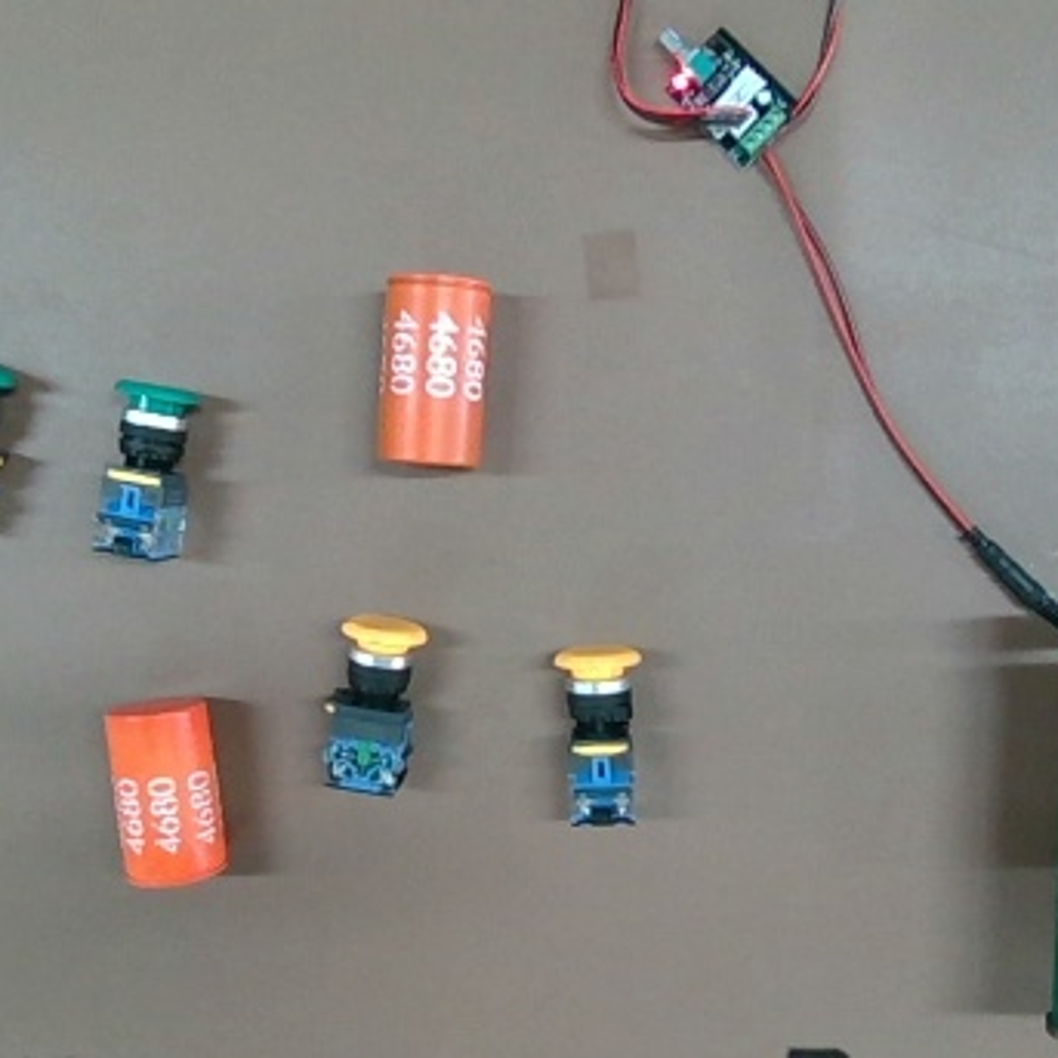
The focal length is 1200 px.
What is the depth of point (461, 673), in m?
0.565
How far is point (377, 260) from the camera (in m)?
0.543
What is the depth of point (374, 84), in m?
0.532
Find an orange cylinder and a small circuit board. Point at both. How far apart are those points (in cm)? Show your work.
Orange cylinder: pixel (433, 316), depth ≈ 50.3 cm
Small circuit board: pixel (723, 78), depth ≈ 51.4 cm
Offset across the image ≈ 16.4 cm
Depth offset = 51.4 - 50.3 = 1.1 cm
Straight-line distance = √(offset across the image² + depth offset²) = √(16.4² + 1.1²) = 16.4 cm
